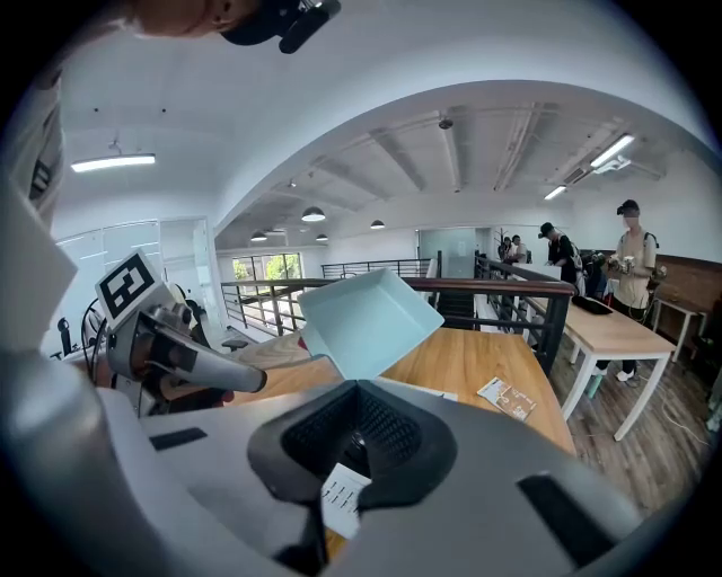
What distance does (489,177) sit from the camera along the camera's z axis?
3.761m

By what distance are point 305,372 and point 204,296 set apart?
392.3cm

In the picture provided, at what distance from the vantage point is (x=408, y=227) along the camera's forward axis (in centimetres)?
590.7

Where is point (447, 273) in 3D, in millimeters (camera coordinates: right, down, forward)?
(3340, -808, 6179)

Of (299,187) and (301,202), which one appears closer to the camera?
(299,187)

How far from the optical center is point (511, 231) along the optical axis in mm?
4412

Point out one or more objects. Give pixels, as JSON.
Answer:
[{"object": "small white printed tag", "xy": [339, 497]}]

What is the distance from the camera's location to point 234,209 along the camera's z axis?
2.009 meters

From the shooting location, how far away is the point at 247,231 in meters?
4.810

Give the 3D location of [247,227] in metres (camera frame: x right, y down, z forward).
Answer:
(-3.754, -2.213, 4.784)

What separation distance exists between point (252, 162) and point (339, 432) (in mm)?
2647

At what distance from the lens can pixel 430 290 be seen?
0.924 metres

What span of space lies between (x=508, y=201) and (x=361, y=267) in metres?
5.921

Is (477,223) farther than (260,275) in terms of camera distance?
No

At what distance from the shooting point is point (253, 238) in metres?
4.429

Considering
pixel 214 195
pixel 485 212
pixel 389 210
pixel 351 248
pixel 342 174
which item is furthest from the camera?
pixel 351 248

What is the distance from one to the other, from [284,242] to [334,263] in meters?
2.498

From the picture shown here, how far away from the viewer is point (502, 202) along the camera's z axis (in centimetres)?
426.5
